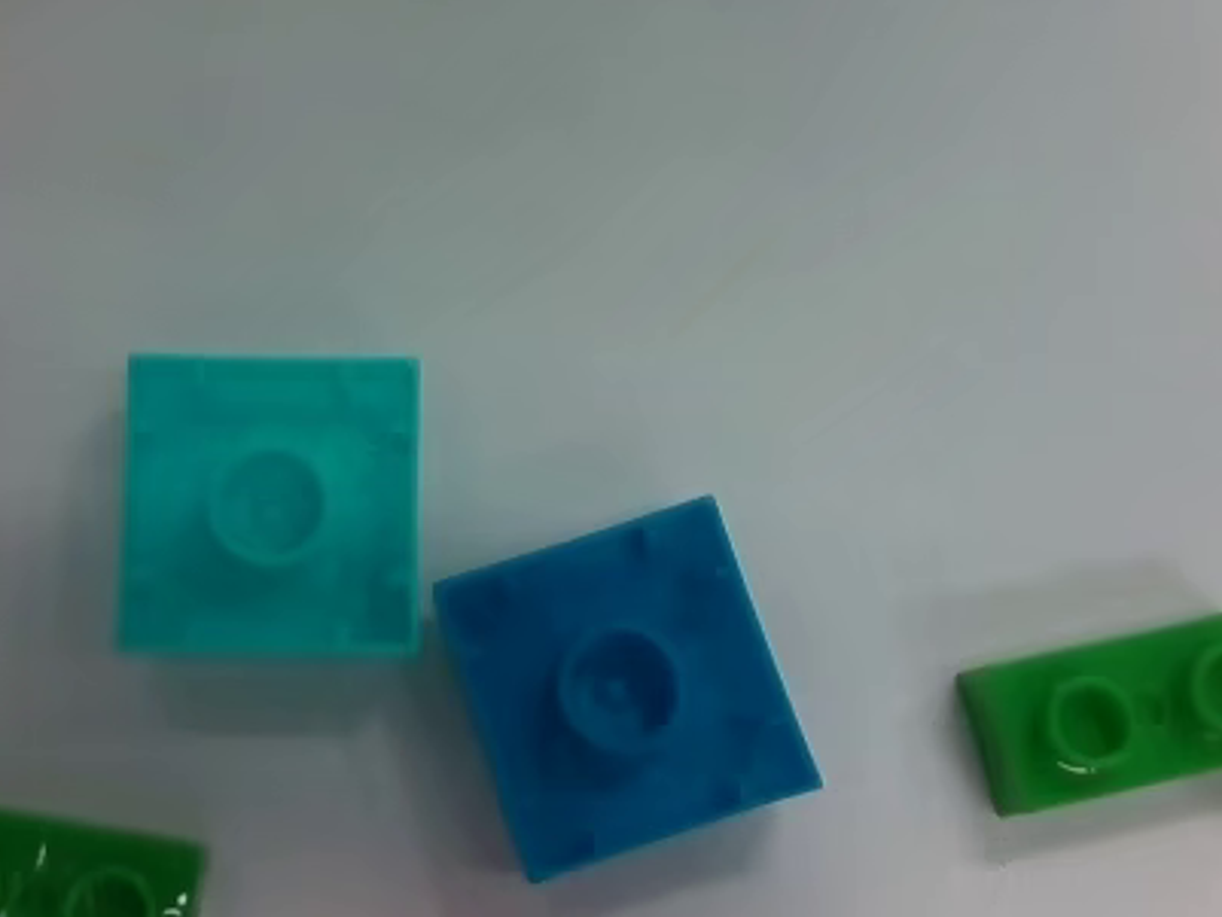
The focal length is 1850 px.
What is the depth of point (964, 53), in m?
0.222
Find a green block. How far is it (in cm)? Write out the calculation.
Position in the image: (1180, 699)
Edge pixels: (1115, 639), (1148, 785)
Size in the image = √((1148 - 1115)² + (785 - 639)²) = 150 px
True size ≈ 1.5 cm
Depth = focal length × true size / size in the image = 1850 × 1.5 / 150 = 18.5 cm
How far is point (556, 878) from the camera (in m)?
0.196
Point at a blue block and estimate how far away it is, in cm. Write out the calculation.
Position in the image: (614, 653)
Edge pixels: (576, 539), (673, 834)
Size in the image = √((673 - 576)² + (834 - 539)²) = 311 px
True size ≈ 3.1 cm
Depth = focal length × true size / size in the image = 1850 × 3.1 / 311 = 18.4 cm
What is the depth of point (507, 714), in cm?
19.1
